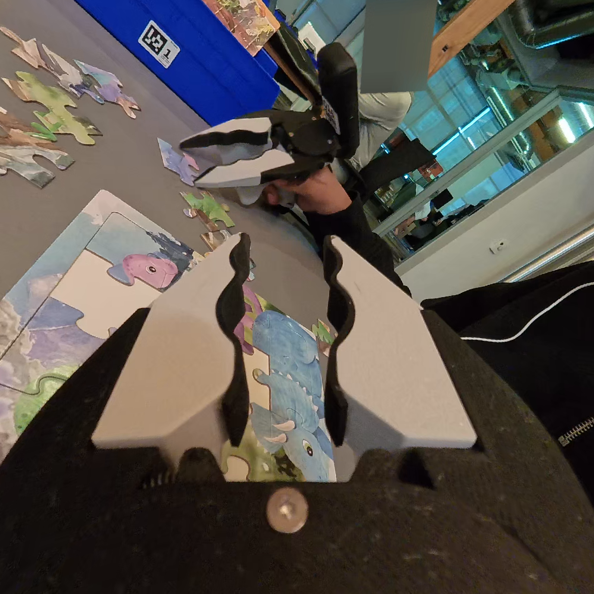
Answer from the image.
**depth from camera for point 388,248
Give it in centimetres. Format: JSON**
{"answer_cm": 49.9}

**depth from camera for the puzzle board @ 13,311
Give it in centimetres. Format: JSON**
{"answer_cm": 14.7}

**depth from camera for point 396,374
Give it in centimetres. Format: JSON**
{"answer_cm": 7.8}

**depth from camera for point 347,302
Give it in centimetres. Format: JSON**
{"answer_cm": 10.0}

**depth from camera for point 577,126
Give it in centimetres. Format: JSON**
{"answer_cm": 347.5}

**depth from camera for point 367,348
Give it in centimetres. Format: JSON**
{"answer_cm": 8.4}

